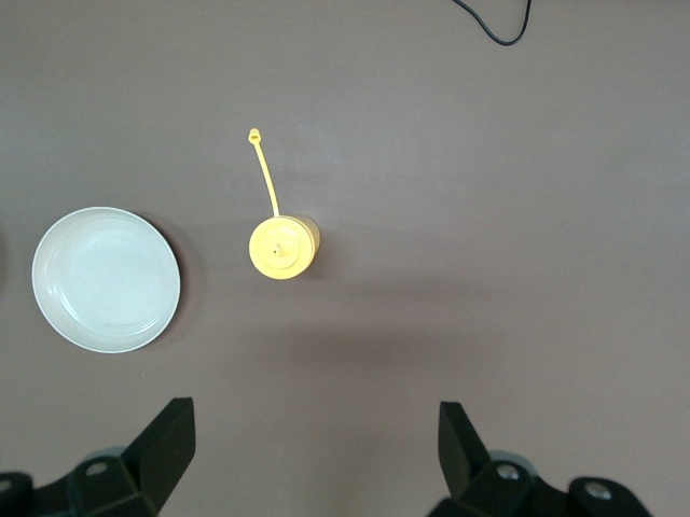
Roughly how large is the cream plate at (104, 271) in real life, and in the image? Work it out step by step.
Real span ≈ 19.5 cm
Edges: (32, 280), (179, 280)
Apparent span = 179 - 32 = 147 px
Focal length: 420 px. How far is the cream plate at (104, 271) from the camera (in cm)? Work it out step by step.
Distance from the camera = focal length · real span / apparent span = 420 · 19.5 / 147 = 55.7 cm
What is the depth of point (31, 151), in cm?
55.6
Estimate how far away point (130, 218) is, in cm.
54.7
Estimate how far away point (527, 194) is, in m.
0.56
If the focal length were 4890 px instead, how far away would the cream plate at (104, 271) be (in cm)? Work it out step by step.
Distance from the camera = focal length · real span / apparent span = 4890 · 19.5 / 147 = 648.7 cm
